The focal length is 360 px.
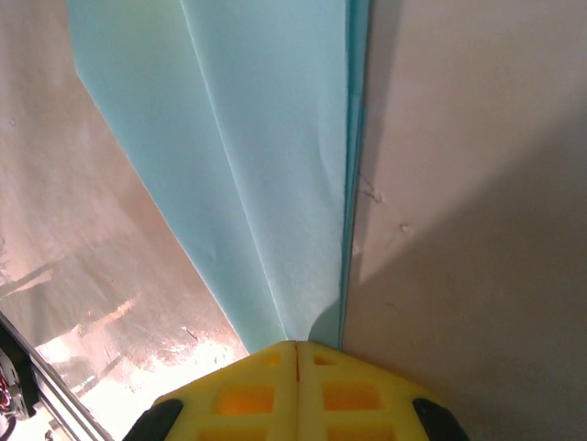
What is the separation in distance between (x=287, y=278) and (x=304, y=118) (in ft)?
0.124

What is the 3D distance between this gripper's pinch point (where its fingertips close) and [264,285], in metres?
0.021

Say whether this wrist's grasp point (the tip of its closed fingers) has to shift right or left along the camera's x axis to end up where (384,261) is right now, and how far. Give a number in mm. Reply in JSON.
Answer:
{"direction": "right", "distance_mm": 18}

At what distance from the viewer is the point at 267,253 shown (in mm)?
90

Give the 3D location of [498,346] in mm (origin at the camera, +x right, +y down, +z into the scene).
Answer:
(36, 22, 63)

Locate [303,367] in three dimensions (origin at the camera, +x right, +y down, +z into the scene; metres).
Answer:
(0.002, 0.030, 0.076)

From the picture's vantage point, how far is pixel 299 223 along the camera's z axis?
8.1cm

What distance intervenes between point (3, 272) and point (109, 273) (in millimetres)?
177

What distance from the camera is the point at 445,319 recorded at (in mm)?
68

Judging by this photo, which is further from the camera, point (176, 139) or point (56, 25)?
point (56, 25)

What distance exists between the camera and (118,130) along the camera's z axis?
117 mm

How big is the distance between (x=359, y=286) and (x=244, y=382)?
0.100 feet

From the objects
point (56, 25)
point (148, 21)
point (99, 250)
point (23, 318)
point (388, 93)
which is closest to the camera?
point (388, 93)

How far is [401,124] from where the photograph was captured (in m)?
0.063

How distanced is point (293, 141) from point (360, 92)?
18 mm

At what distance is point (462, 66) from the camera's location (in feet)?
0.179

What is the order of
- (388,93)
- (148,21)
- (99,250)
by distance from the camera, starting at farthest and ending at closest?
(99,250) > (148,21) > (388,93)

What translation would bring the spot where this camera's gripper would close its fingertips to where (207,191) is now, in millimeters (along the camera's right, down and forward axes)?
(-24, -44, 4)

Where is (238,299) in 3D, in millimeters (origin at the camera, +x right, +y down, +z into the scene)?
(-16, 21, 102)

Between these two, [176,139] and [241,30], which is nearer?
[241,30]

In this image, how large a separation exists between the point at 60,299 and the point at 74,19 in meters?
0.150

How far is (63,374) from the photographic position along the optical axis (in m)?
0.240

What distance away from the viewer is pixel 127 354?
16.5cm

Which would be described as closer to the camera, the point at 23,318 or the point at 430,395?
the point at 430,395

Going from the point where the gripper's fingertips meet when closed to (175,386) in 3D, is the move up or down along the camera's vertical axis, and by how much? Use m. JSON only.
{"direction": "down", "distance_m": 0.030}

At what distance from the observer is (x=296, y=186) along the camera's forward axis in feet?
0.258

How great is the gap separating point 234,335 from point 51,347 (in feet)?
0.653
